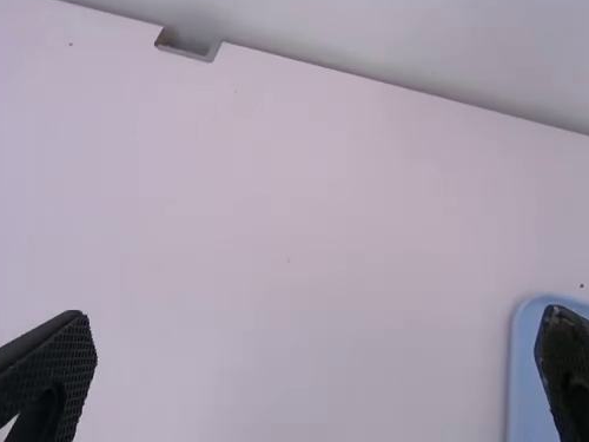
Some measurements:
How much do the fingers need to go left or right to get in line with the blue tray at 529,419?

6.3 in to the right

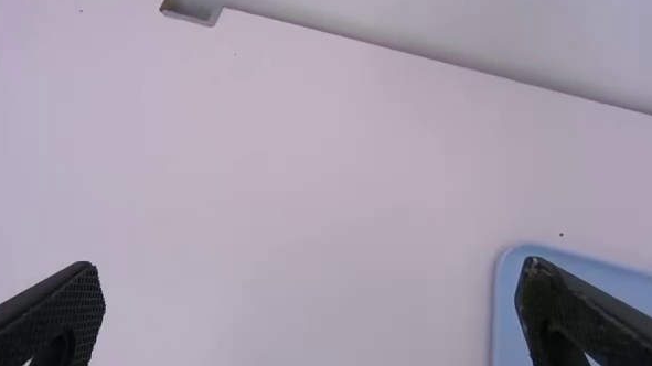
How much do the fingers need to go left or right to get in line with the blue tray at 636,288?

11.2 in to the right

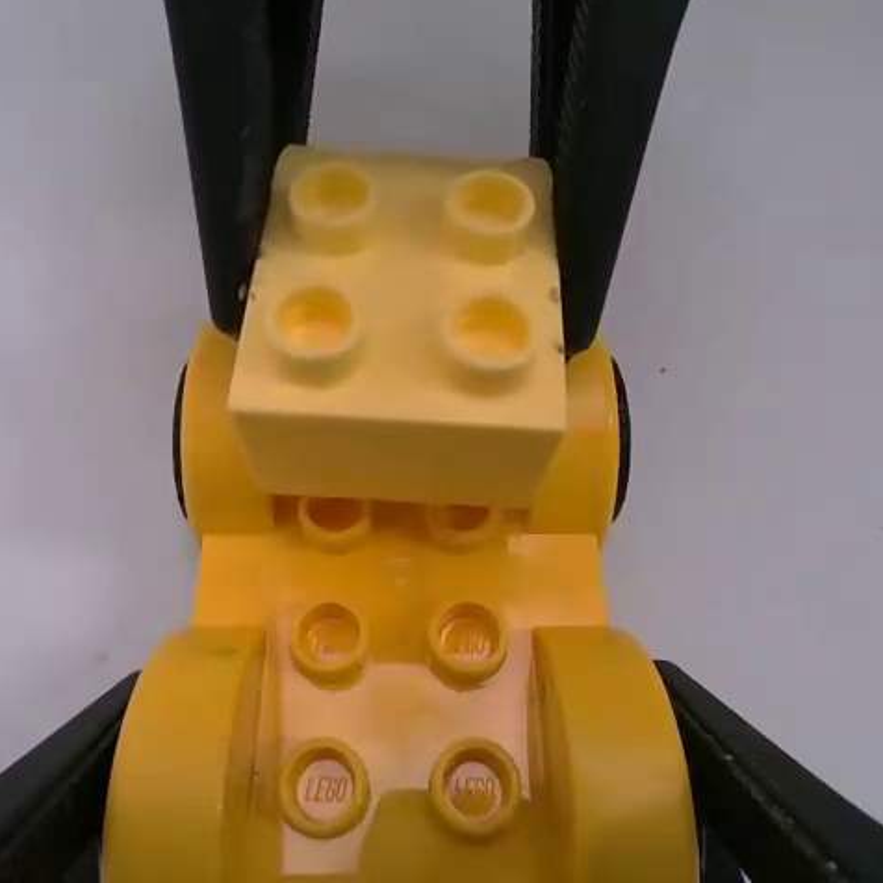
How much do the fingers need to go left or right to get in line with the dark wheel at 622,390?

1.2 in to the right

